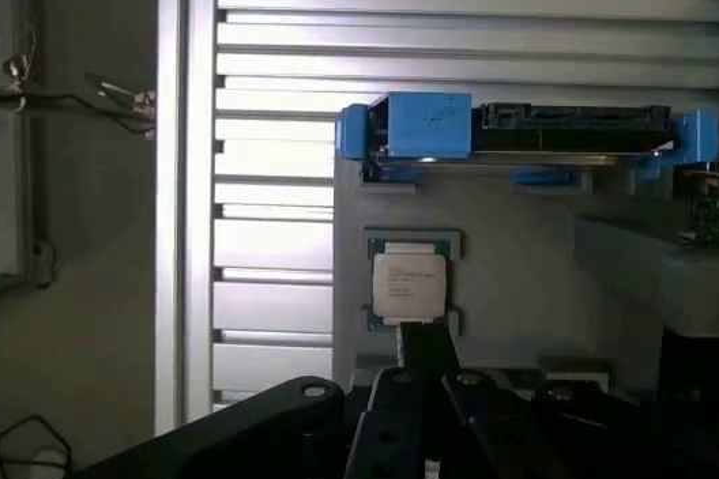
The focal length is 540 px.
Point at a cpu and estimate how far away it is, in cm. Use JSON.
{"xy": [410, 281], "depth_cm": 31.2}
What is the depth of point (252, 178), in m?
0.333
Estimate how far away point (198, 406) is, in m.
0.340
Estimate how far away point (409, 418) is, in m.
0.090
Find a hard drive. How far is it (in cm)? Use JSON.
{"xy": [529, 129], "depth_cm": 17.2}
